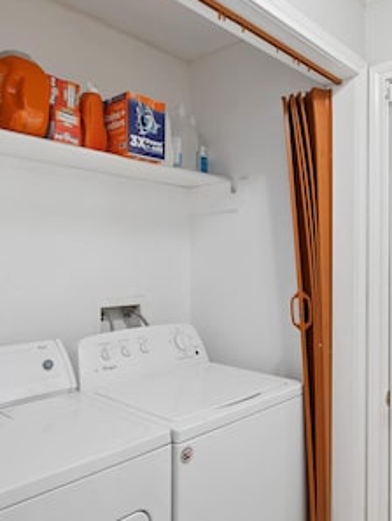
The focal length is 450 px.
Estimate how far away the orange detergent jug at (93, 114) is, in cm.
178.9
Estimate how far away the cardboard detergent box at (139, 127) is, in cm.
184.5
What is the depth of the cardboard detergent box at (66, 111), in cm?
169.2
